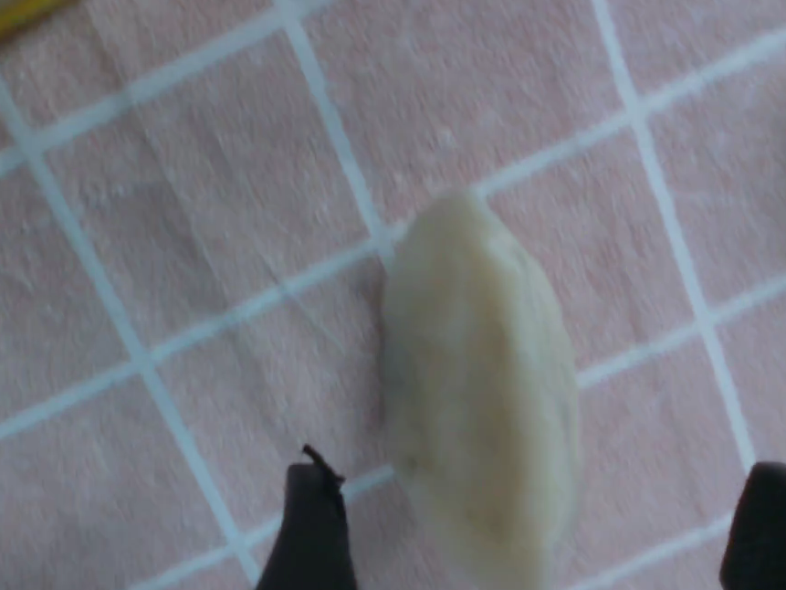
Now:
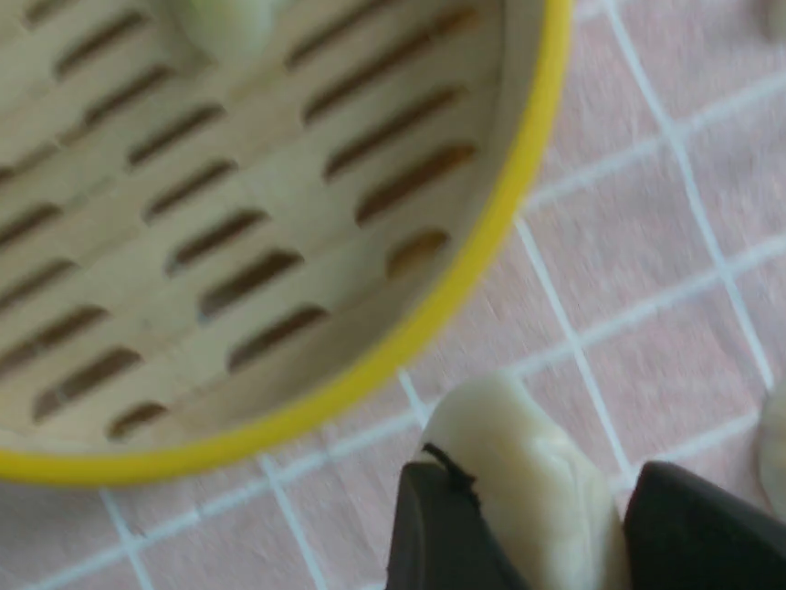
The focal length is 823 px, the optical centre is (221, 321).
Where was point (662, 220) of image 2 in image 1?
out of view
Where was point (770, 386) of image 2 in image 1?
out of view
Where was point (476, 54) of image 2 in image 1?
out of view
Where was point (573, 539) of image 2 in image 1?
moved
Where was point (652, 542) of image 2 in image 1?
on the gripper
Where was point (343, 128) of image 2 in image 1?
out of view
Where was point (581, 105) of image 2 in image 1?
out of view
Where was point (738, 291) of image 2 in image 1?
out of view
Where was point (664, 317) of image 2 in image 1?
out of view
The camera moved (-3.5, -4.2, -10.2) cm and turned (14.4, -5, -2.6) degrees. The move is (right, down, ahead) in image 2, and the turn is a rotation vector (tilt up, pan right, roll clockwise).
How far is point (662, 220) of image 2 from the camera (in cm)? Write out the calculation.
Same point in image 1: out of view, so can't triangulate
Depth by eye ≈ 24.8 cm
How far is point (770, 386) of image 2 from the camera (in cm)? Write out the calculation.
Same point in image 1: out of view, so can't triangulate
Depth by eye ≈ 24.8 cm
